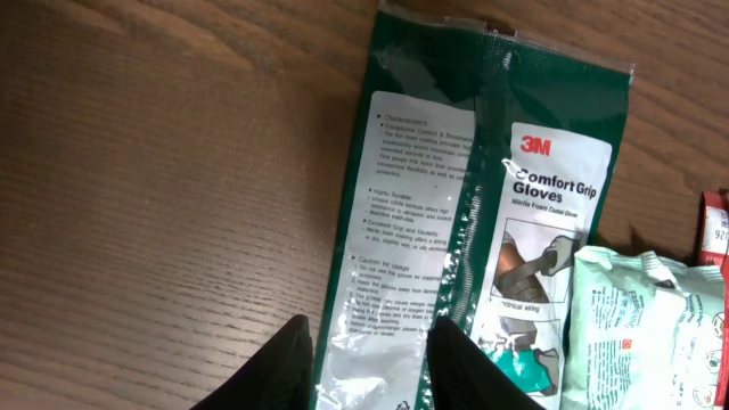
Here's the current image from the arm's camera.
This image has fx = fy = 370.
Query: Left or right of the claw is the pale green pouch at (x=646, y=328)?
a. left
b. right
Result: b.
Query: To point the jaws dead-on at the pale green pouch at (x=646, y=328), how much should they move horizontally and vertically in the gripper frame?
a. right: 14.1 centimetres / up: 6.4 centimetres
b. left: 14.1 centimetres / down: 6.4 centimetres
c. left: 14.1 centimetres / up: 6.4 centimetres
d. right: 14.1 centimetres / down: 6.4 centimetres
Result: d.
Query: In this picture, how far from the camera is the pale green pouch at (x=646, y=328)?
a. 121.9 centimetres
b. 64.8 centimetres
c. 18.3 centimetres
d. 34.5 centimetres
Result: c.
